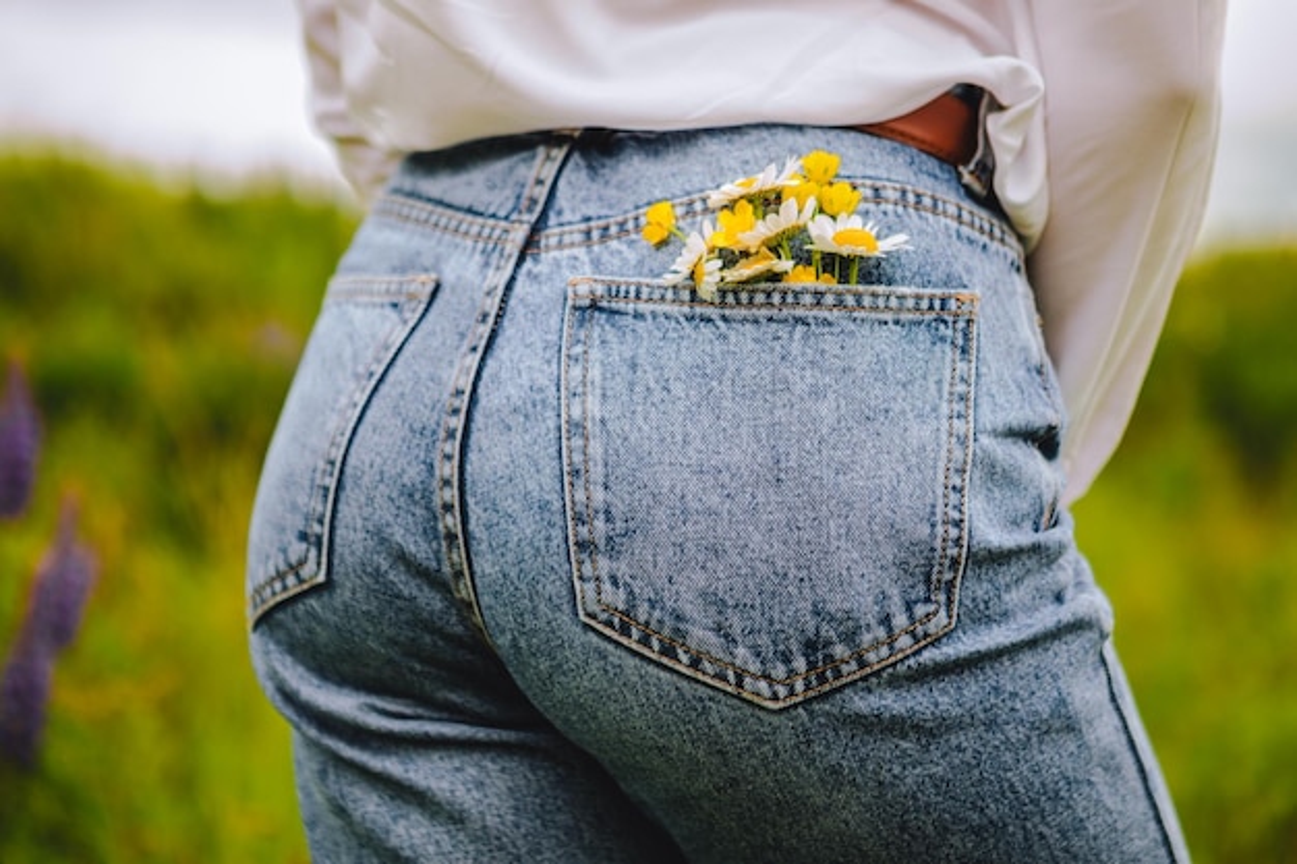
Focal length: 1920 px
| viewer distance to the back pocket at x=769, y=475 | 26.5 inches |
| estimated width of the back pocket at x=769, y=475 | 5.8 inches |
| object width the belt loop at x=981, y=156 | 0.5 inches |
